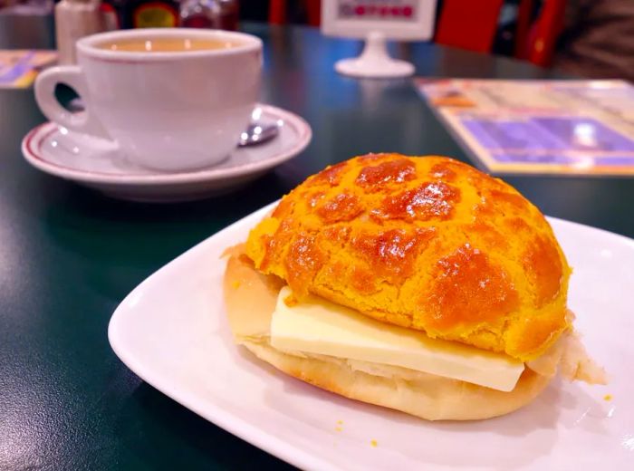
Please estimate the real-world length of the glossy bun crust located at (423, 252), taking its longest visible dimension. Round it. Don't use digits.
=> Eleven centimetres
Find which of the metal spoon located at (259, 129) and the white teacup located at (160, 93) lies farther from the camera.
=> The metal spoon
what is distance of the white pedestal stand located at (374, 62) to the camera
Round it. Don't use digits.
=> Seventy-three centimetres
